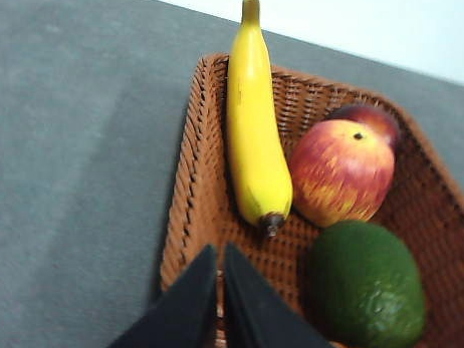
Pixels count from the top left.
How far is the wicker basket seen at (194, 158) laterally from where the fingertips are (cm)? Answer: left 1.6cm
Which direction along each gripper axis, and how far, to get the fingertips on the dark green avocado seen at (366, 284) (cm)? Answer: right 7.0cm, then down 7.0cm, then forward 8.1cm
How far would my fingertips travel in a straight line to get to the yellow banana seen at (255, 128) (cm)? Answer: 20.9cm
How much do the fingers need to go left or right to get in line with the red apple seen at (342, 169) (cm)? Answer: right 7.8cm
